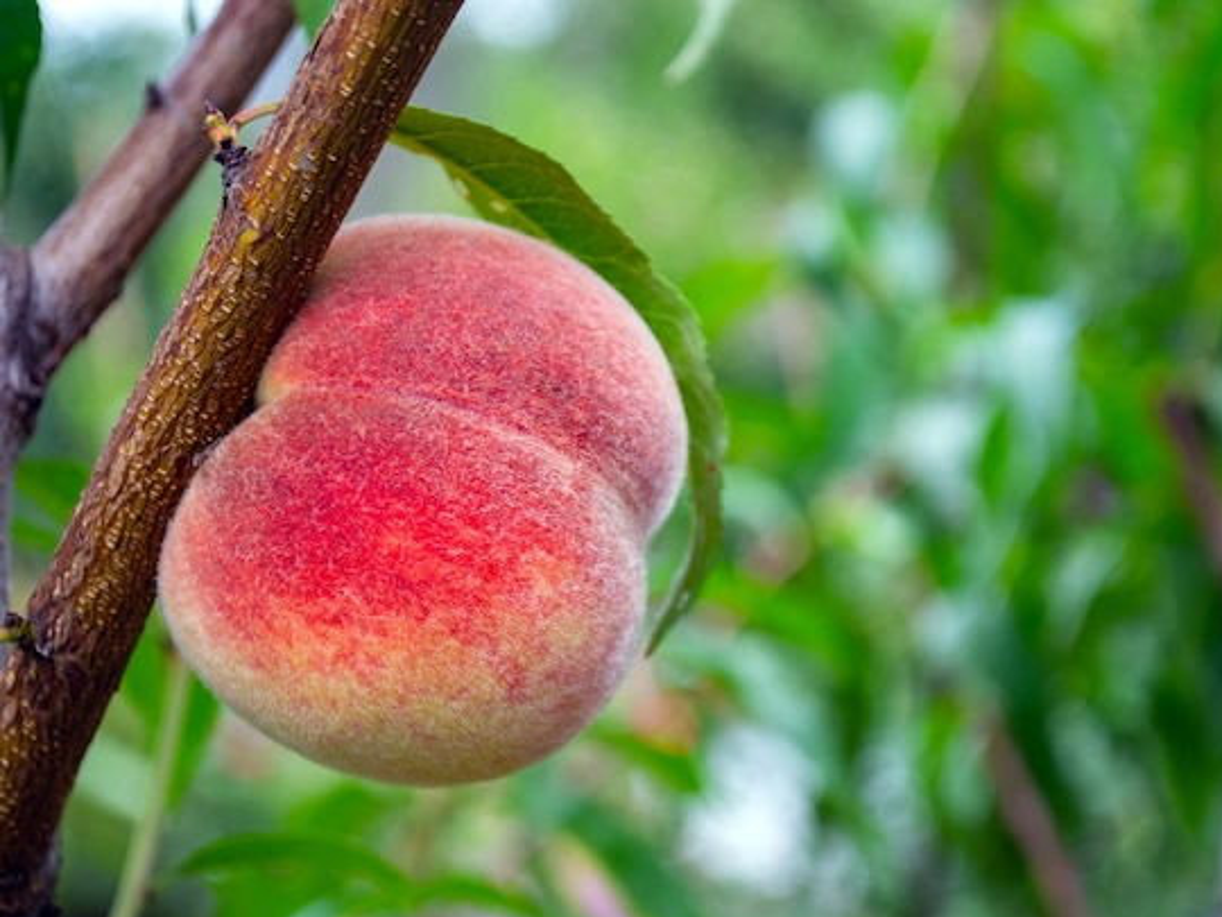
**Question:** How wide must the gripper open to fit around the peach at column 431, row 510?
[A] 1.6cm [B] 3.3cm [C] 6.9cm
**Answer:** [C]

